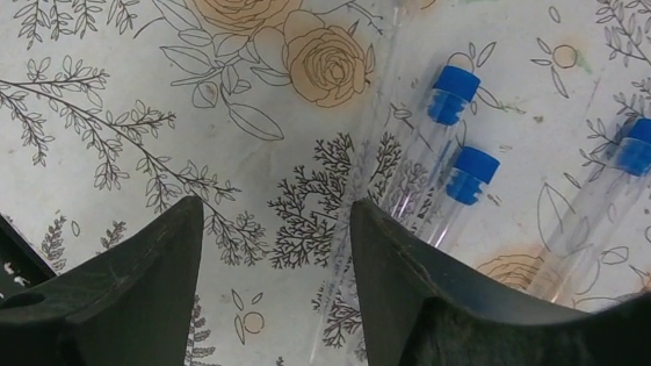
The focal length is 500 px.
Facing the camera, which way do I nudge the blue-capped tube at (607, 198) so it gets nearer the blue cap at (456, 85), my left or right?
A. right B. left
A.
Suppose the blue-capped tube is pushed on its right side, camera view. Does it slide toward the blue cap at (456, 85)?
A. no B. yes
B.
